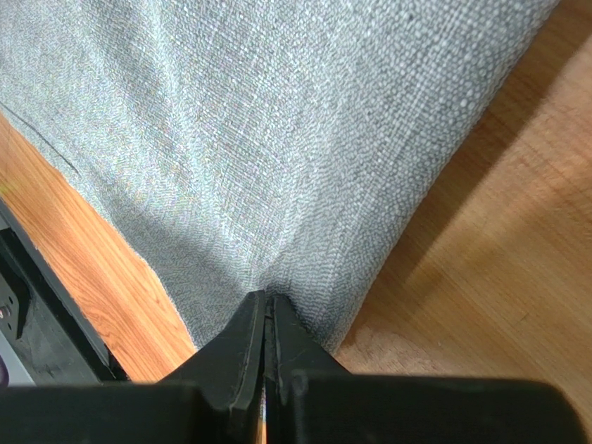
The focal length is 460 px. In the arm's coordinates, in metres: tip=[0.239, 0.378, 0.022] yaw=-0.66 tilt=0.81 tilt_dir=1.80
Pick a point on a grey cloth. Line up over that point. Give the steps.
Grey cloth: at (253, 124)
Where the gripper would land: (276, 295)
Offset right in the image ~ -0.007 m
Offset up in the image ~ 0.056 m
Image right, in the arm's axes = (cos(yaw), sin(yaw)) = (cos(-0.66), sin(-0.66)) = (0.790, -0.613)
Image up, in the arm's axes = (-sin(yaw), cos(yaw)) = (0.613, 0.790)
Move = offset right * image right + offset up * image up = -0.007 * (0.790, -0.613) + 0.056 * (0.613, 0.790) = (0.029, 0.049) m
Target = tip + move = (0.239, 0.378) + (0.029, 0.049) = (0.268, 0.427) m
Distance to move = sqrt(0.029**2 + 0.049**2) = 0.057 m
Lined up before the move (within 0.02 m)? 0.057 >= 0.02, so no
